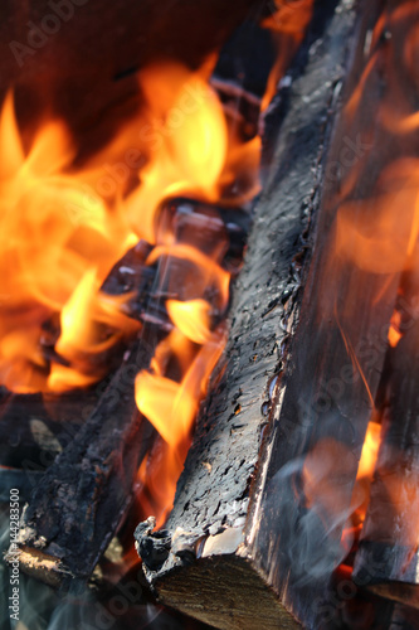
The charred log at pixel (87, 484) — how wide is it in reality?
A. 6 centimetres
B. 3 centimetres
A. 6 centimetres

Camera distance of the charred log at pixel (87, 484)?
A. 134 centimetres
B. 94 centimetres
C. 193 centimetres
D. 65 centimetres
D. 65 centimetres

